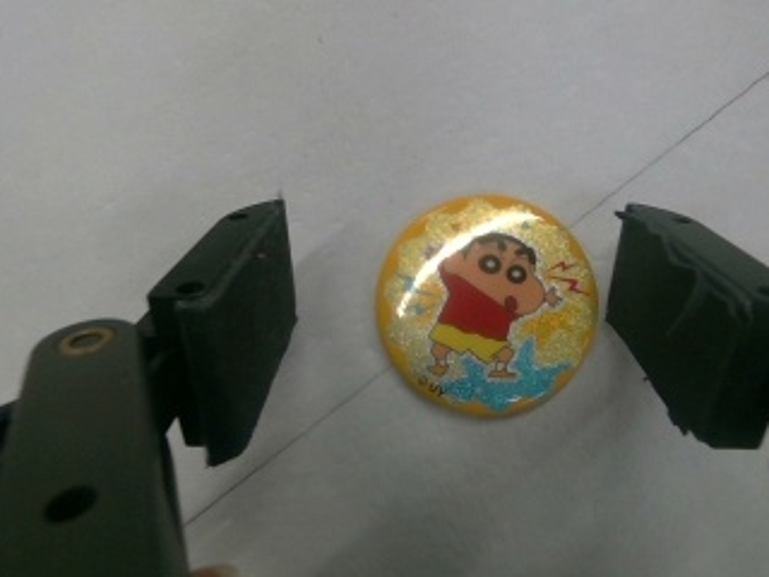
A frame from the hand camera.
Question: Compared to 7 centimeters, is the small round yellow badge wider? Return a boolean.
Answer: false

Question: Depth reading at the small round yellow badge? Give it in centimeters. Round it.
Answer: The depth is 10 centimeters.

